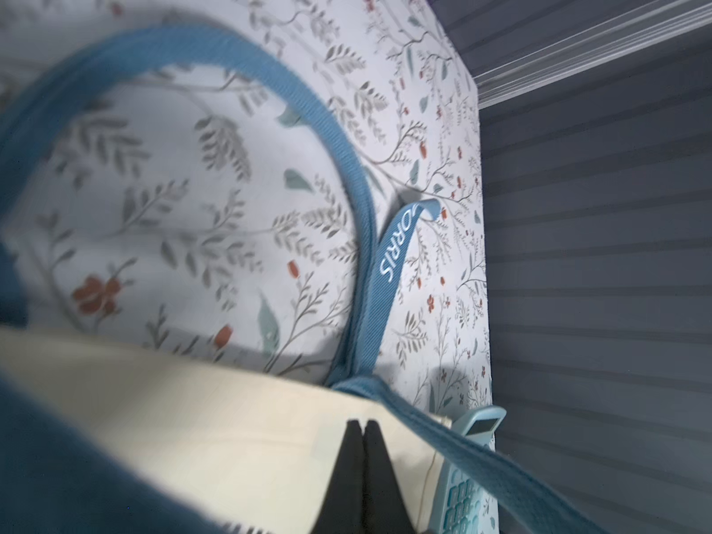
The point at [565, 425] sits 45.3 cm from the camera.
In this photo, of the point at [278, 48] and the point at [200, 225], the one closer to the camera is the point at [200, 225].
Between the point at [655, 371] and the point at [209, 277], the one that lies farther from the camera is the point at [655, 371].
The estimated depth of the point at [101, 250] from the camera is 10.5 cm.
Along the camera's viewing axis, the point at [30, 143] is 9.0 cm out.
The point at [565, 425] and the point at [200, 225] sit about 56.0 cm from each other.
